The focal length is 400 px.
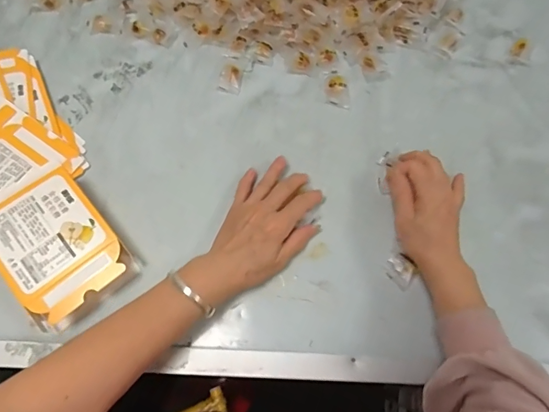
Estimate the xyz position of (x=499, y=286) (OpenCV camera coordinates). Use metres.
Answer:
(0.240, 0.086, 0.424)

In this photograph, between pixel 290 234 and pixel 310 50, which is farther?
pixel 310 50

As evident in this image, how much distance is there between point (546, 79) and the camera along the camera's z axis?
50.9 cm

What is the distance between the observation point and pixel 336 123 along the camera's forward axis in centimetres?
49.4

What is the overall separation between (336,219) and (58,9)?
484 millimetres

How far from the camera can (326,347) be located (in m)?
0.404

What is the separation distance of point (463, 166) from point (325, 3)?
27.7cm

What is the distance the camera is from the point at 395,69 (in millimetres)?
523

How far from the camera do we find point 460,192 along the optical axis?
0.450m

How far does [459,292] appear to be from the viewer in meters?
0.358

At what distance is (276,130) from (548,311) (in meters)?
0.357

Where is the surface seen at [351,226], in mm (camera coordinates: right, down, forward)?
(87, 23, 449)

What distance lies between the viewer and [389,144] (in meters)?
0.481

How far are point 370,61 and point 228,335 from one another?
375 millimetres

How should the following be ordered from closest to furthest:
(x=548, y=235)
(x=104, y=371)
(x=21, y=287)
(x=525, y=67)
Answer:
(x=104, y=371) → (x=21, y=287) → (x=548, y=235) → (x=525, y=67)

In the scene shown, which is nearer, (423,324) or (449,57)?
(423,324)

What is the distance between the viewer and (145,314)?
0.345 meters

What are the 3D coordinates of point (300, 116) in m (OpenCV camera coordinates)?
(0.033, -0.113, 0.501)

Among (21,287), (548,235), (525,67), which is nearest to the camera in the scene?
(21,287)

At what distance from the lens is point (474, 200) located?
45.5cm

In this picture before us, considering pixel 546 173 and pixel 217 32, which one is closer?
pixel 546 173

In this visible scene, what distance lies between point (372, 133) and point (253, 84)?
166 millimetres

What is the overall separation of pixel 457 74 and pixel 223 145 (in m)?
0.315
